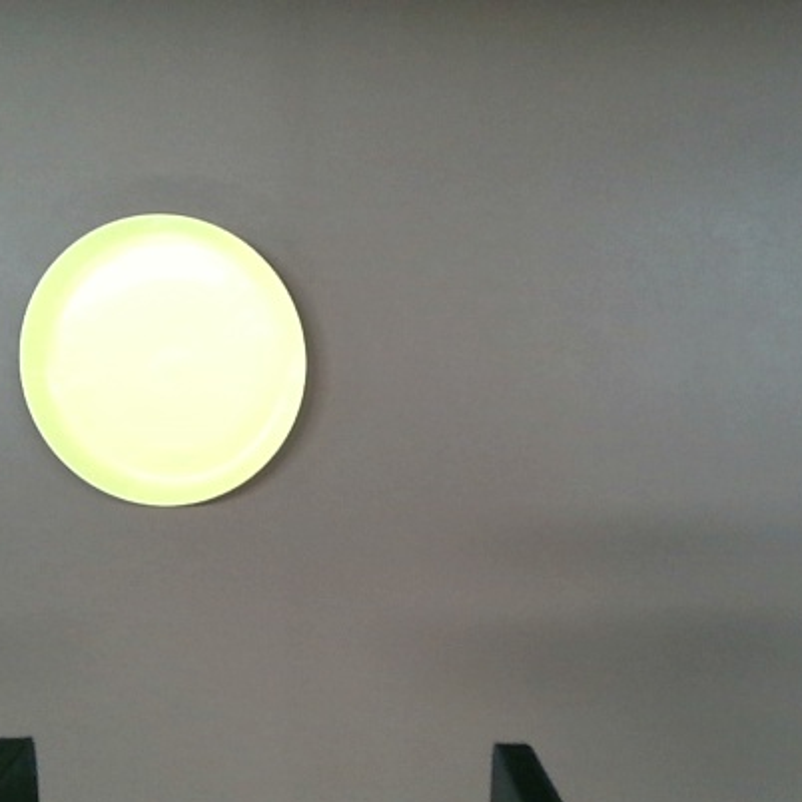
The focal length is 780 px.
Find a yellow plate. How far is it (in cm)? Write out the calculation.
Location: (162, 354)
Endpoints: (162, 214), (162, 505)
Span in pixels = 505 − 214 = 291 px
Actual span ≈ 18.6 cm
Distance from the camera = focal length × actual span / span in pixels = 780 × 18.6 / 291 = 49.9 cm
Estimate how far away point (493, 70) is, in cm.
47.7
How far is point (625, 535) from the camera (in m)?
0.514
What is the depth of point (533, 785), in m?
0.128
